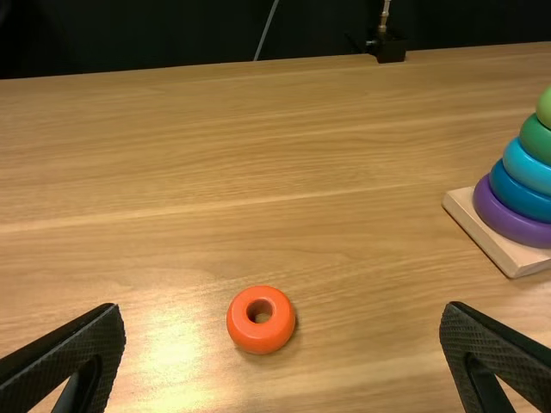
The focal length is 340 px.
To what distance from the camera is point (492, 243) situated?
0.828 feet

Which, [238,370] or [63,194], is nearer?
[238,370]

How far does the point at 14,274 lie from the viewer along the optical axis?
10.19 inches

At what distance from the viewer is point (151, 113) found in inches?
17.44

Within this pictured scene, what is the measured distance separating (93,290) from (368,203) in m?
0.237

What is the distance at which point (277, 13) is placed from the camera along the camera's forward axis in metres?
0.588

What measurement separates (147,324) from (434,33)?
27.10 inches

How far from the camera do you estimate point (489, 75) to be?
0.513m

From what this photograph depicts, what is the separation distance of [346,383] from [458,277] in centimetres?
11.9

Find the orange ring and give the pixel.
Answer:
[261, 321]

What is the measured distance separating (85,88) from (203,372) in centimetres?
47.9

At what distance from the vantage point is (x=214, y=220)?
0.297 metres

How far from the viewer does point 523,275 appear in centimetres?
24.4

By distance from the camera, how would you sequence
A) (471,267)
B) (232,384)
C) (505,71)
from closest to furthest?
(232,384), (471,267), (505,71)

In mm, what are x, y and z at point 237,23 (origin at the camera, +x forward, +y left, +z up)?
(589, 73, 319)

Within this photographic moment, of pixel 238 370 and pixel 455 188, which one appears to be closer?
pixel 238 370

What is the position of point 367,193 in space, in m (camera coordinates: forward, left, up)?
(0.320, -0.084, 0.011)

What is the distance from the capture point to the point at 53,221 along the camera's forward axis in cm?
30.0
